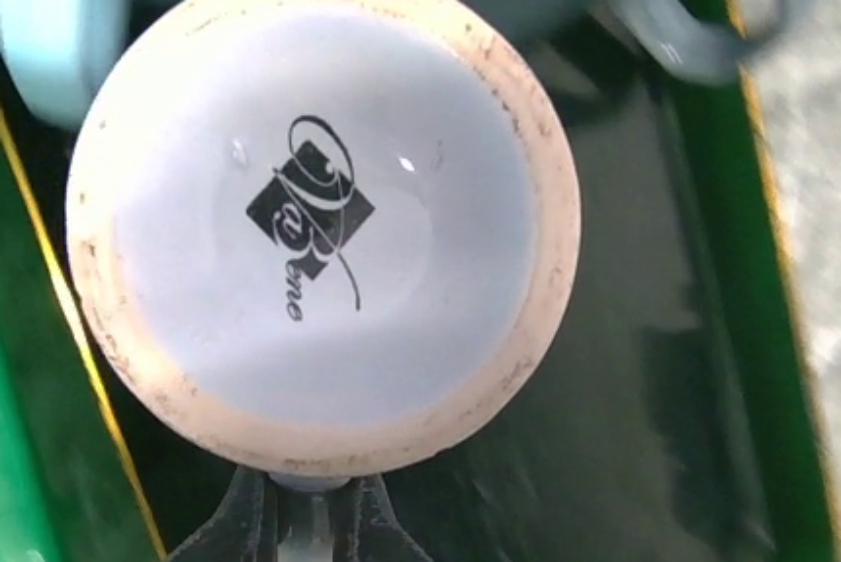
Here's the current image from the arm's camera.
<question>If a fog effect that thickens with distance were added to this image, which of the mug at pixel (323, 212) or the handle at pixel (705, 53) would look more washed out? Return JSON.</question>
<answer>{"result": "the handle"}</answer>
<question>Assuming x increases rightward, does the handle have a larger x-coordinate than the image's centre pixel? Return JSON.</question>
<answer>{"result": "yes"}</answer>
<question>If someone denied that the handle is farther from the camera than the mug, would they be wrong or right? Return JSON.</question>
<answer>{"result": "wrong"}</answer>
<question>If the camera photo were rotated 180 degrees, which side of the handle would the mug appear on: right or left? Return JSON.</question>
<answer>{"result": "right"}</answer>
